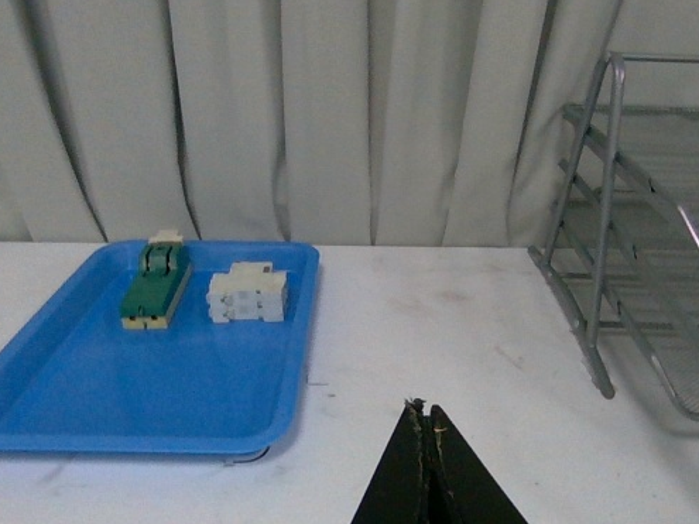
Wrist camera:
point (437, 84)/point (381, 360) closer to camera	point (381, 360)
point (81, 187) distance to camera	704 millimetres
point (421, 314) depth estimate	599 millimetres
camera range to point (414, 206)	695 millimetres
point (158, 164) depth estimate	668 millimetres
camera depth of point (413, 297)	629 millimetres
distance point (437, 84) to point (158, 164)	331 millimetres
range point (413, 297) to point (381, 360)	122 millimetres
